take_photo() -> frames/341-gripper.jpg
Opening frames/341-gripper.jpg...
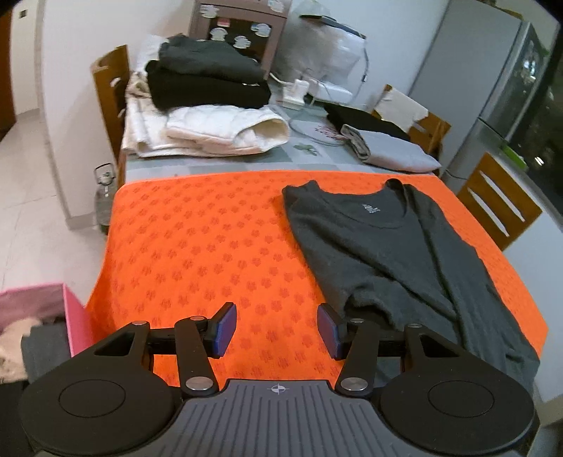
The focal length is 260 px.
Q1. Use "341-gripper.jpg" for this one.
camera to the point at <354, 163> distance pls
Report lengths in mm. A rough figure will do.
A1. Approx. 541 mm.

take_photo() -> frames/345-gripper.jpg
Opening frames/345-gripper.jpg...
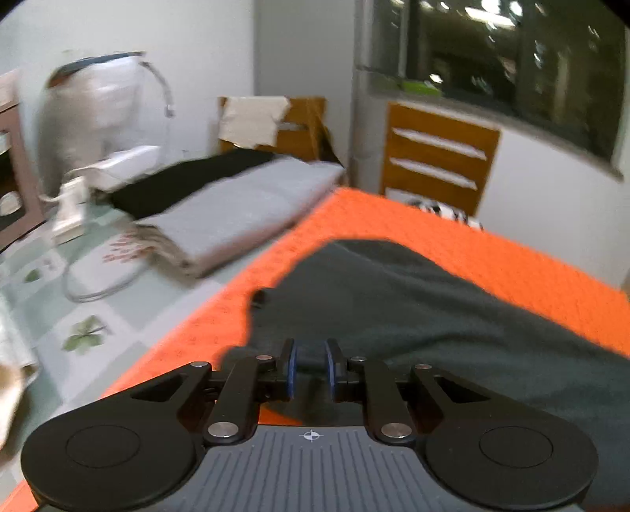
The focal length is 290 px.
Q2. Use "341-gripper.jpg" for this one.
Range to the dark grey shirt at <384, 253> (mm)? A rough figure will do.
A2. Approx. 332 mm.

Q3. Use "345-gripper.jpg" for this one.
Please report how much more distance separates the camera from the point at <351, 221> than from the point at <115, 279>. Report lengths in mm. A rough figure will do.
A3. Approx. 110 mm.

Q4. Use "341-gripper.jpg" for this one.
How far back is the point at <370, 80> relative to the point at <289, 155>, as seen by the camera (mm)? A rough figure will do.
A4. Approx. 646 mm.

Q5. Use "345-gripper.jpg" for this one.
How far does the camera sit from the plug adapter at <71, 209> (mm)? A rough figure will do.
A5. Approx. 352 mm.

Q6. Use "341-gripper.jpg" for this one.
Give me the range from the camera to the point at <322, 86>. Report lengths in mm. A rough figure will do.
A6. Approx. 695 mm.

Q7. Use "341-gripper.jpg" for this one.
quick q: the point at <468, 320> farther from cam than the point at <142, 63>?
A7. No.

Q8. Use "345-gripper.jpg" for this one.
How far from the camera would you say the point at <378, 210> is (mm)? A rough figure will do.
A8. Approx. 434 mm.

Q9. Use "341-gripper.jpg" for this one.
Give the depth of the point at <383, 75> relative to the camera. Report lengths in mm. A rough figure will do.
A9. Approx. 1125 mm.

